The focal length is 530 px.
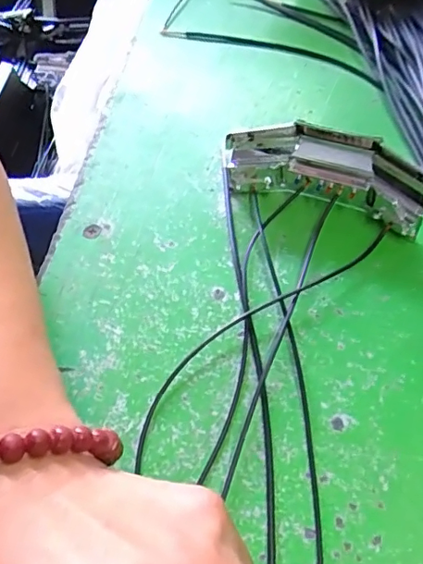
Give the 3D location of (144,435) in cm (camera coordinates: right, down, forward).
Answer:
(-2.6, 6.0, 20.6)

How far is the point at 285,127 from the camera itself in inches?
9.97

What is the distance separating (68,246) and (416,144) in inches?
7.58

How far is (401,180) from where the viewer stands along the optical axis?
0.238 metres

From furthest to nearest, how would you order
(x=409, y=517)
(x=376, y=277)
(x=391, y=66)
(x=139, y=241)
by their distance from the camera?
(x=391, y=66)
(x=139, y=241)
(x=376, y=277)
(x=409, y=517)

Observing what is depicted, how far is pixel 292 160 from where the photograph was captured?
264 millimetres

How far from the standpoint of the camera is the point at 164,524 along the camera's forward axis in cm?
14.5

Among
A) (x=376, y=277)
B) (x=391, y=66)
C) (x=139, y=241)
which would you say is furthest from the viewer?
(x=391, y=66)

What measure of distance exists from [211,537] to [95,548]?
0.031 meters

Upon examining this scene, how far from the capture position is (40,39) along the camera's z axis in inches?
22.83

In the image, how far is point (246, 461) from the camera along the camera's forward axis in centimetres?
19.6

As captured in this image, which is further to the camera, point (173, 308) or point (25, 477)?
point (173, 308)

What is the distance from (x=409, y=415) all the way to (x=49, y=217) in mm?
241

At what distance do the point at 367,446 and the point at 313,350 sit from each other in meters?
0.043

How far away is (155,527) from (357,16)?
35.0cm

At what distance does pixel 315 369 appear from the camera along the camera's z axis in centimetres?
21.4

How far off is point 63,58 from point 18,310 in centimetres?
43.3

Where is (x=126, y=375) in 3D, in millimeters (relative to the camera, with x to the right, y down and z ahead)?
(-36, 39, 221)

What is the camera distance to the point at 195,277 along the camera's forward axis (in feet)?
0.813

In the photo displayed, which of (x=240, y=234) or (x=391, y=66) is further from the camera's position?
(x=391, y=66)

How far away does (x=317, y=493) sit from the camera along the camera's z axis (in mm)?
187

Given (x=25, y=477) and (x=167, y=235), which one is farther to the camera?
(x=167, y=235)

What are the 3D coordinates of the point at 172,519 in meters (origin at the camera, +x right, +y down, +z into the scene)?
(-0.011, 0.067, 0.148)
